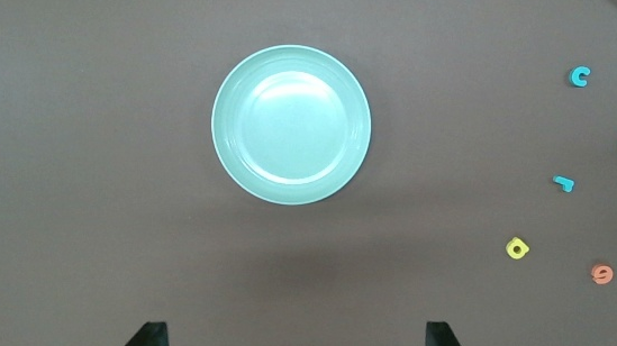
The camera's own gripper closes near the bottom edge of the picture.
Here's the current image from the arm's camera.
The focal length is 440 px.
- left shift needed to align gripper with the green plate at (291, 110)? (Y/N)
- Y
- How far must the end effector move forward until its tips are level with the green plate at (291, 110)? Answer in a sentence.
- Counting only the direction the gripper points, the green plate at (291, 110) is ahead of the jaw tips by 39.8 centimeters.
